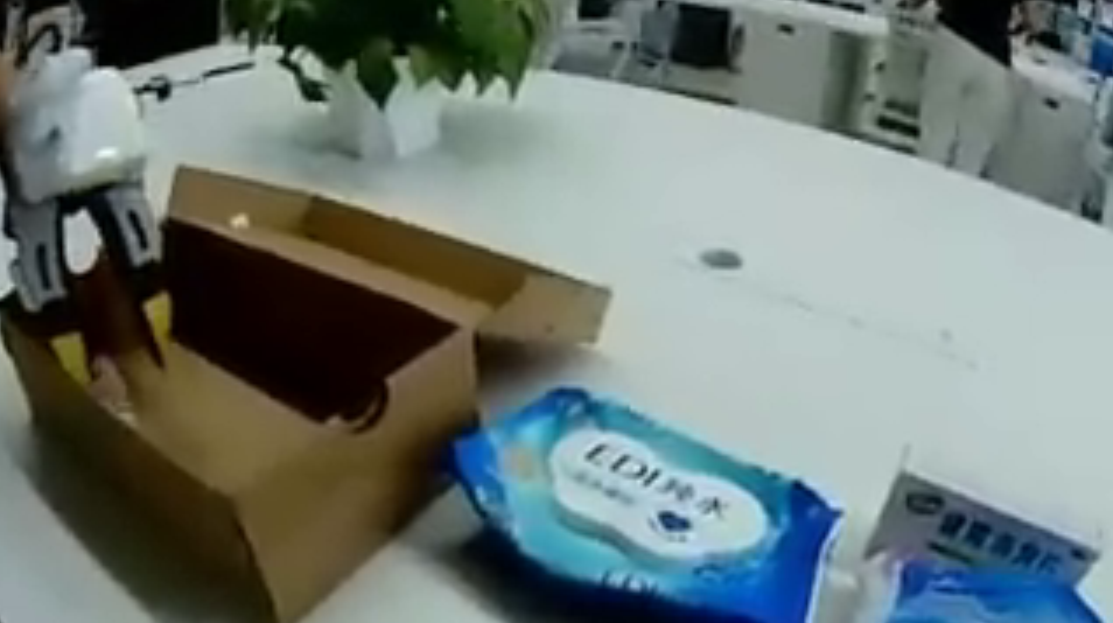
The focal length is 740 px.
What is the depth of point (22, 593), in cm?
31.1
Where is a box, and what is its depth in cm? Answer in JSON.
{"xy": [323, 327], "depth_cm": 42.8}
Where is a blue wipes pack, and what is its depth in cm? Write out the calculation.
Location: (603, 495)
Edges: (465, 438), (816, 588)
Size in pixels = sqrt((816 - 465)**2 + (588 - 438)**2) = 382 px
Real size ~ 17.7 cm
Distance = focal length * real size / size in pixels = 740 * 17.7 / 382 = 34.3 cm
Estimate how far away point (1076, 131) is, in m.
2.222
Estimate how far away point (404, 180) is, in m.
0.790
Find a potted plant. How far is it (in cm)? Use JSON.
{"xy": [386, 15], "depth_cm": 71.6}
